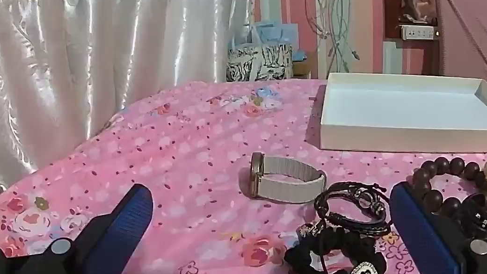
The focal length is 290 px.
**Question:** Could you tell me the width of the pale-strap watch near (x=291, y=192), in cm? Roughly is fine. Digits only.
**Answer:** 7

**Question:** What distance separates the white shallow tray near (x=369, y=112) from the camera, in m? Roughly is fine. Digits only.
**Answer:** 0.44

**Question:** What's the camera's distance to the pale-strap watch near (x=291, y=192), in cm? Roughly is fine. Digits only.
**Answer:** 25

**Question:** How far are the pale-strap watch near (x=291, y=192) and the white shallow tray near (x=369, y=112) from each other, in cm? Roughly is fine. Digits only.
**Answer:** 24

